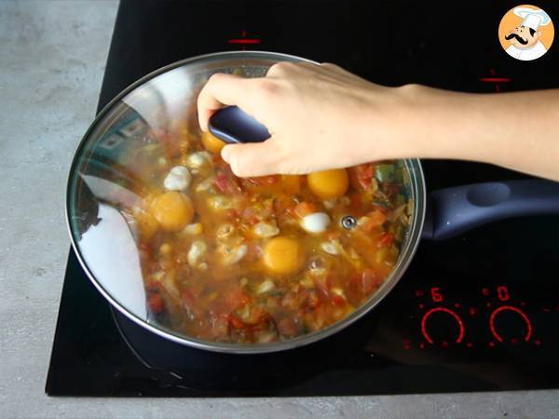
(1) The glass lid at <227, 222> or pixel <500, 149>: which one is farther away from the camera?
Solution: The glass lid at <227, 222>.
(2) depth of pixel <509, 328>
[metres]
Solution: Approx. 0.650 metres.
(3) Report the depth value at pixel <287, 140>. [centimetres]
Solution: Approx. 56.9 centimetres.
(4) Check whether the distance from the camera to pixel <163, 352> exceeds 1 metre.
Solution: No.
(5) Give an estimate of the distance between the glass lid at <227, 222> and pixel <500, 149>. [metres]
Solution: Approx. 0.223 metres.
